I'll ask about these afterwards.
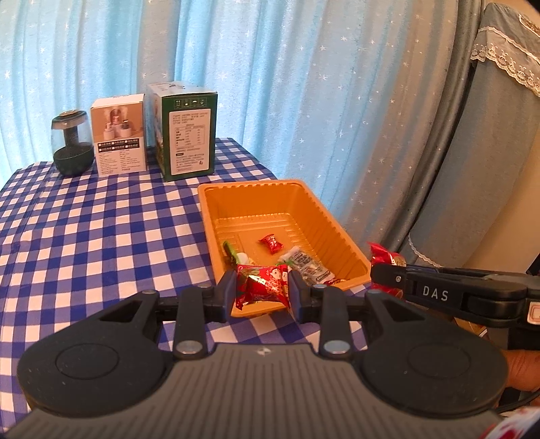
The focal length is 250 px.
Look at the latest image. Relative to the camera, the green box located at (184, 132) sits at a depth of 51 centimeters.
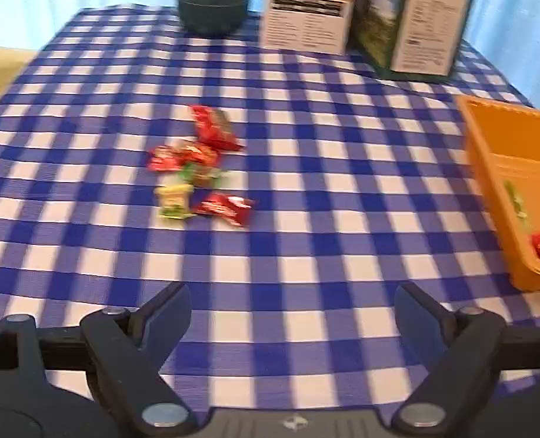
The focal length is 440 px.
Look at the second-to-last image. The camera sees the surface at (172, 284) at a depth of 34 centimeters.
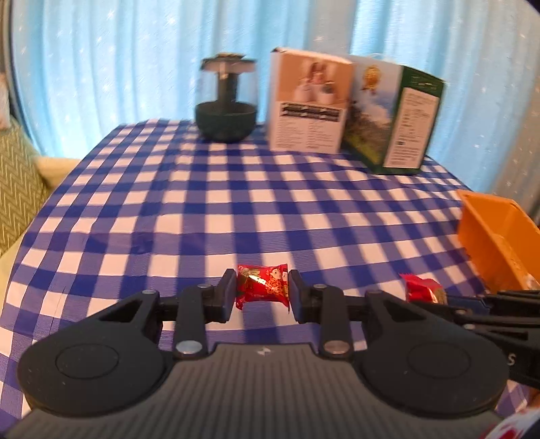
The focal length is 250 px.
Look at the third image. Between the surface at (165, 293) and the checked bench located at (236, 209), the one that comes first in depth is the surface at (165, 293).
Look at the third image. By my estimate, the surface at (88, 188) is 30 centimeters from the camera.
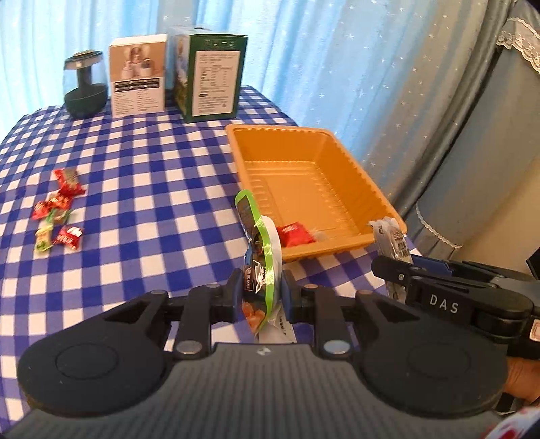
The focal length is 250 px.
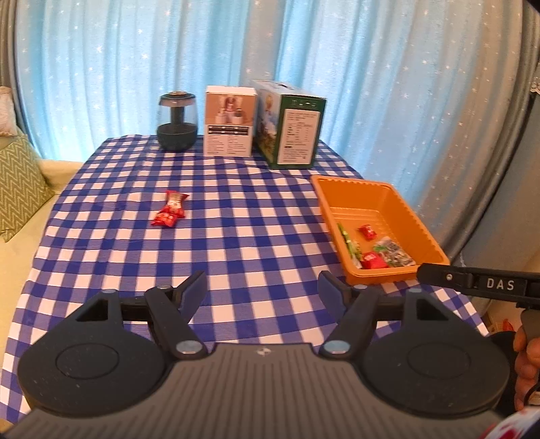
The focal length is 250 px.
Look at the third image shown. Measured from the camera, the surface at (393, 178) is 42 centimeters away.
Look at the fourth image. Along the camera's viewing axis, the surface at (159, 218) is 33 centimeters out.
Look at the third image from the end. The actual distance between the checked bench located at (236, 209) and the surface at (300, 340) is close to 17 centimeters.
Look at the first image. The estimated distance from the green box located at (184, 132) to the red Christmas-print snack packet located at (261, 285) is 46 centimeters.
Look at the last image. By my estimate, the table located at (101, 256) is 35 centimeters from the camera.
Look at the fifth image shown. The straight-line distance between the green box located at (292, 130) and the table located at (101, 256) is 51 centimeters.
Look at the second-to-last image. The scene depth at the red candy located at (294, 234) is 32 centimeters.
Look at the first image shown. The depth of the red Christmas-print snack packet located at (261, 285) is 14 centimeters.
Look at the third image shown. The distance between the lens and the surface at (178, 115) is 74 centimeters.
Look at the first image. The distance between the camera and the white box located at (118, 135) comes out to 51 centimeters.
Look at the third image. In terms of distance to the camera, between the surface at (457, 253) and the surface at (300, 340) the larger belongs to the surface at (457, 253).
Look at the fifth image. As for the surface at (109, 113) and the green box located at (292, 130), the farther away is the surface at (109, 113).
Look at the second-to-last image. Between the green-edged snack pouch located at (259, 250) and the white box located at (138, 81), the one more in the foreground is the green-edged snack pouch.
